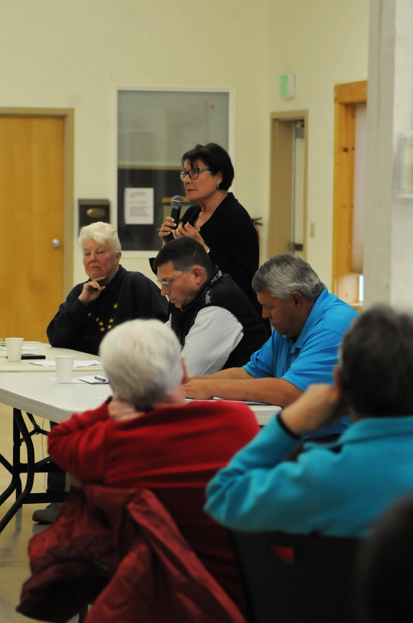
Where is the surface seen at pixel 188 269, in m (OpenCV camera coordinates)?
(-0.07, -0.16, 5.79)

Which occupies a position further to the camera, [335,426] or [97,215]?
[97,215]

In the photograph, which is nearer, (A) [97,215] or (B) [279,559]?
(B) [279,559]

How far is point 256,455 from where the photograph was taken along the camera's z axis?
249 centimetres

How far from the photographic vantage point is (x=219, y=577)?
2836 mm

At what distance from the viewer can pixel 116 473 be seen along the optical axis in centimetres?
282

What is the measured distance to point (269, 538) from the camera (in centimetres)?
230

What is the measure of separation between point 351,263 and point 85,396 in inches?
284

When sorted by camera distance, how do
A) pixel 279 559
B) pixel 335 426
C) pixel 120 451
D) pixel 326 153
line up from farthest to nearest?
pixel 326 153 > pixel 335 426 > pixel 120 451 > pixel 279 559

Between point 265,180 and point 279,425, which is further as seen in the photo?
point 265,180

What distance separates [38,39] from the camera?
42.7 feet

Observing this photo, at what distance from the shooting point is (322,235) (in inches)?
482

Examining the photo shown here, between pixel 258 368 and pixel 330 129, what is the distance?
6702 millimetres

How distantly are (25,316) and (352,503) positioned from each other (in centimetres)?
1143

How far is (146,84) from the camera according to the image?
13305 millimetres

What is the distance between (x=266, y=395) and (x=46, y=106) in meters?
8.81

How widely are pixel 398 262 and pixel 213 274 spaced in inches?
29.5

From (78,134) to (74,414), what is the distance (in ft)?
33.7

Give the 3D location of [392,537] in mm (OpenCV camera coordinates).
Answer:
(147, 179, 1236)

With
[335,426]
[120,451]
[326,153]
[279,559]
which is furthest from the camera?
[326,153]

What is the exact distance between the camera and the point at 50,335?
763 cm

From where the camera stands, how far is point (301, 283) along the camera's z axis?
16.5ft

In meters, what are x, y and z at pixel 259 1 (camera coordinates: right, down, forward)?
(0.46, -2.68, 13.51)
